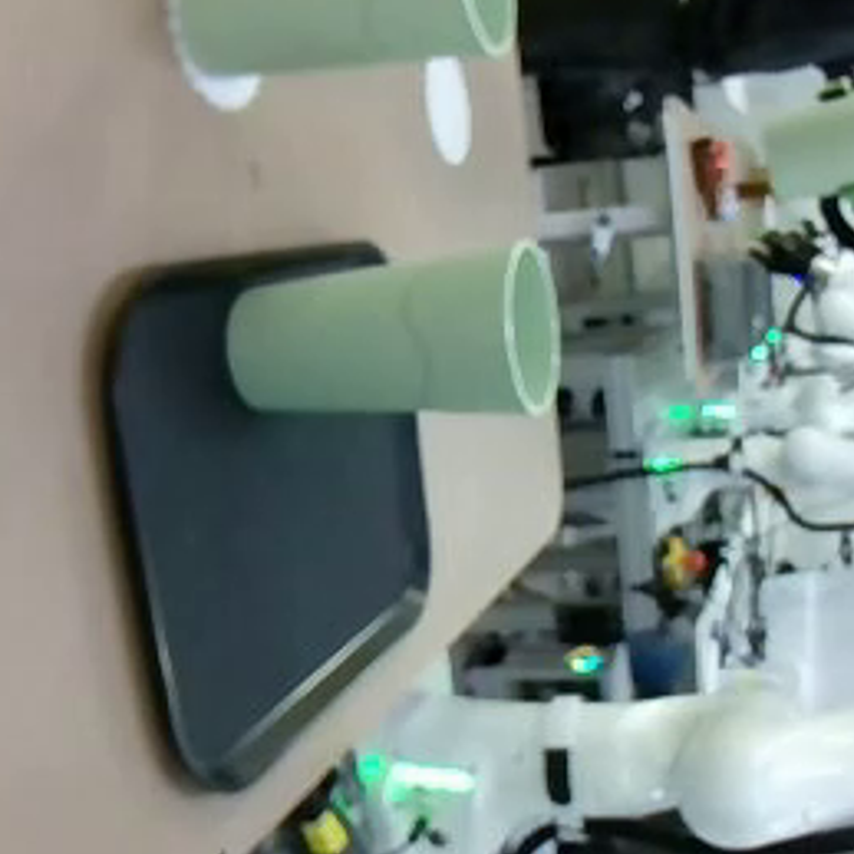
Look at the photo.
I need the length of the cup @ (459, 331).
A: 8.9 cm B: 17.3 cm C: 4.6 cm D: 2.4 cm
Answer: B
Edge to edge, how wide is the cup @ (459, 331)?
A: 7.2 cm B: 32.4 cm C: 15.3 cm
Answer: A
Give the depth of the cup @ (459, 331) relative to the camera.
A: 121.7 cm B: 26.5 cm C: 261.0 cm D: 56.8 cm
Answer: D
